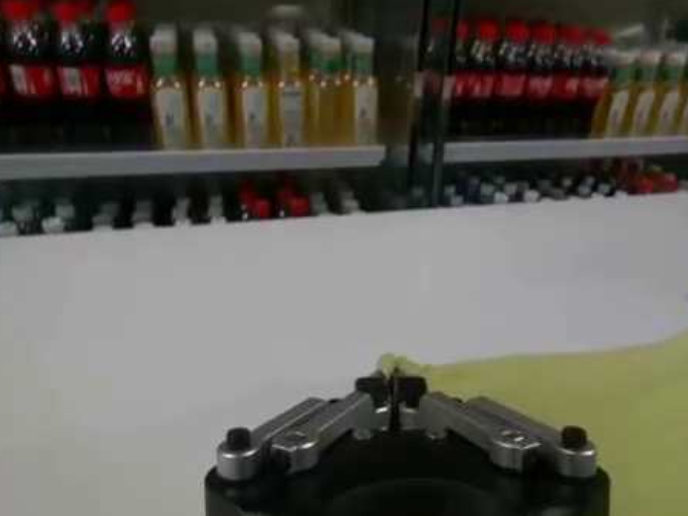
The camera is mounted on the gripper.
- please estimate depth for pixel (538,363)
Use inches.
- about 12.1 inches
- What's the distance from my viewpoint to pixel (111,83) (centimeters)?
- about 85.4 centimeters
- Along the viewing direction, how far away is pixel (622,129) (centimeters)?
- about 119.1 centimeters
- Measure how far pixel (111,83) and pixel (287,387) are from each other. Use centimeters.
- about 76.4 centimeters
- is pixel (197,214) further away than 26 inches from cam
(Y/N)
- Y
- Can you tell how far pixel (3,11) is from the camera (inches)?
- about 31.6 inches
